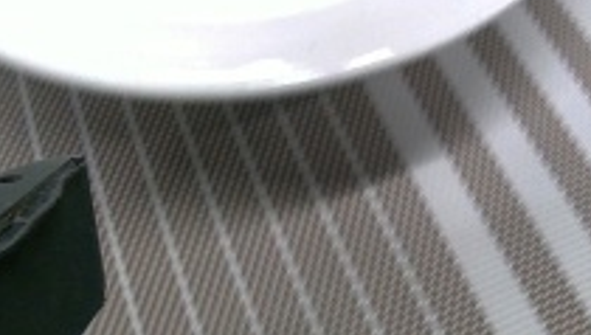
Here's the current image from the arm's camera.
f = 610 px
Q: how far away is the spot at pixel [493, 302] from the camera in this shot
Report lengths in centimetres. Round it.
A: Looking through the camera, the spot at pixel [493, 302] is about 14 centimetres away.
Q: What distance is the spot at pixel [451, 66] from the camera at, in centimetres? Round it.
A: In camera coordinates, the spot at pixel [451, 66] has a depth of 17 centimetres.
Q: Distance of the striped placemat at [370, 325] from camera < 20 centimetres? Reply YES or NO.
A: YES.
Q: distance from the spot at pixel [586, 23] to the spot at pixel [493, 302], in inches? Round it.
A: A string stretched from the spot at pixel [586, 23] to the spot at pixel [493, 302] would measure 4 inches.
